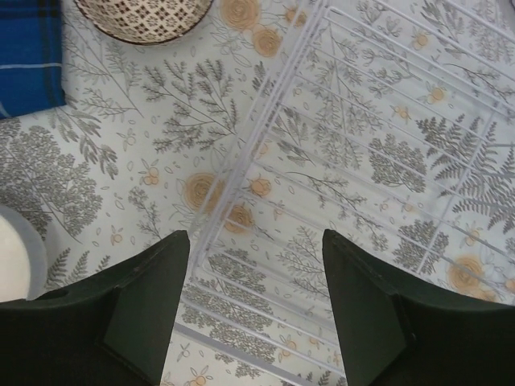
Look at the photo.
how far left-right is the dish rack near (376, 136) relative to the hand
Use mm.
Best guess: 122 millimetres to the right.
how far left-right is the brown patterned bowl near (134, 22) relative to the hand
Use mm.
Best guess: 112 millimetres to the left.
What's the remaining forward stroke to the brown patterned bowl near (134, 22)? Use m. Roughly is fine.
Close to 0.23 metres.
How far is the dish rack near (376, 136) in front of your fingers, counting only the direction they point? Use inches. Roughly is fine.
Roughly 7 inches.
